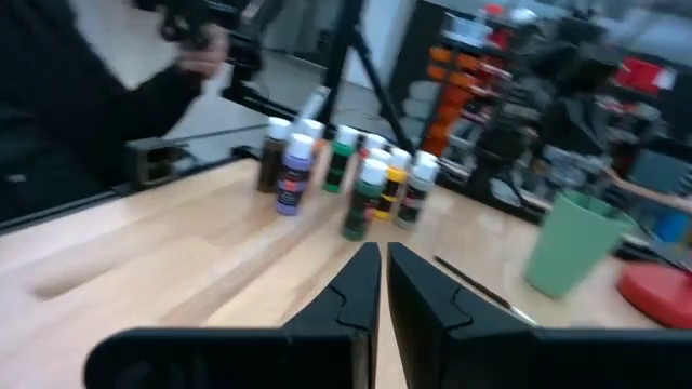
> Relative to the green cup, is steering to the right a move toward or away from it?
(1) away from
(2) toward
(2)
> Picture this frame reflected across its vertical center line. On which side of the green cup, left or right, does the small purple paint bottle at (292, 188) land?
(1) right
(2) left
(1)
